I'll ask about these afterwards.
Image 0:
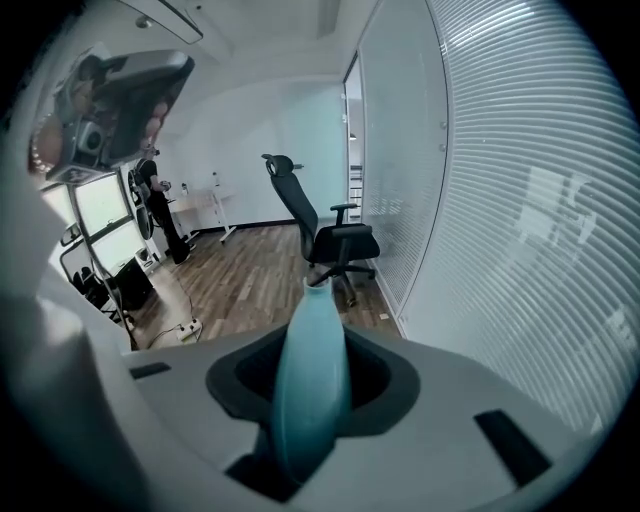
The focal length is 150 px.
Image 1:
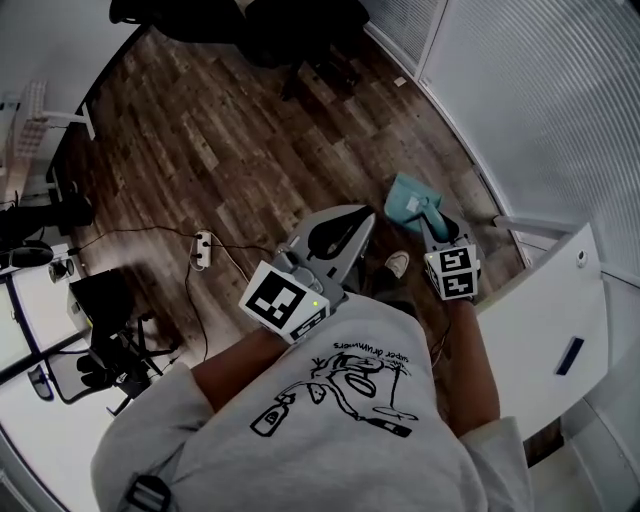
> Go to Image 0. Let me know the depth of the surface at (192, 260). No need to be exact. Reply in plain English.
Maybe 192 cm.
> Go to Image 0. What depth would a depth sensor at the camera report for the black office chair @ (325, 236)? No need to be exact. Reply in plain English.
Maybe 129 cm.
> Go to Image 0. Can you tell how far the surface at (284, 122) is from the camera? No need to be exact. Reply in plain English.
The camera is 191 cm from the surface at (284, 122).
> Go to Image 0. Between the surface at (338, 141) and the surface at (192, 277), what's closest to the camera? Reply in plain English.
I'd say the surface at (192, 277).
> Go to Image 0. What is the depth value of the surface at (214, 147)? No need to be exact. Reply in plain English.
Around 200 cm.
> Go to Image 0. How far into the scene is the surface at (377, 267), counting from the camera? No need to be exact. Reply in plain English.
The depth is 139 cm.
